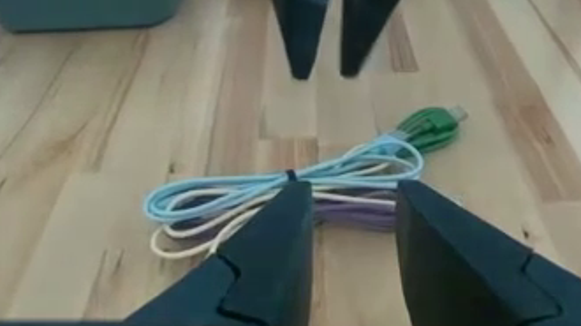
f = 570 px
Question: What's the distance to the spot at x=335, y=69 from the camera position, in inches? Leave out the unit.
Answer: 19.5

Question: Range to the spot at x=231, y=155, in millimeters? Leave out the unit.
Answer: 420

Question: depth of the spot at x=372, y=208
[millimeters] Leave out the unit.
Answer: 356

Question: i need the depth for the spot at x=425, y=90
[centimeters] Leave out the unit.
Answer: 46.5

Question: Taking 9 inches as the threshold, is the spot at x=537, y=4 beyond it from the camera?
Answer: Yes

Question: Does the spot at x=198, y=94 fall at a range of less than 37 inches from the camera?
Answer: Yes

